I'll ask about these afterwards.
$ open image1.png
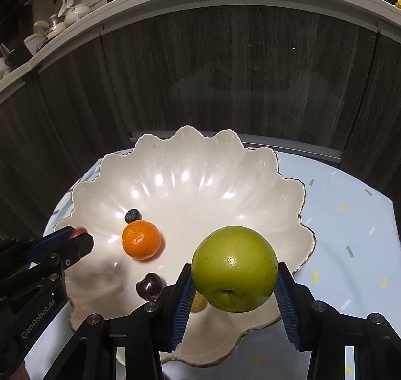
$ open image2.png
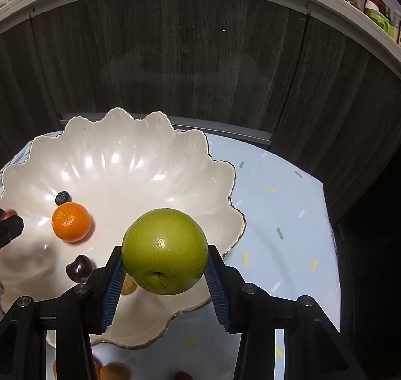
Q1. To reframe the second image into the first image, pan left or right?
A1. Left

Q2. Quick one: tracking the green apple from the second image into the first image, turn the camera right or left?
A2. Right

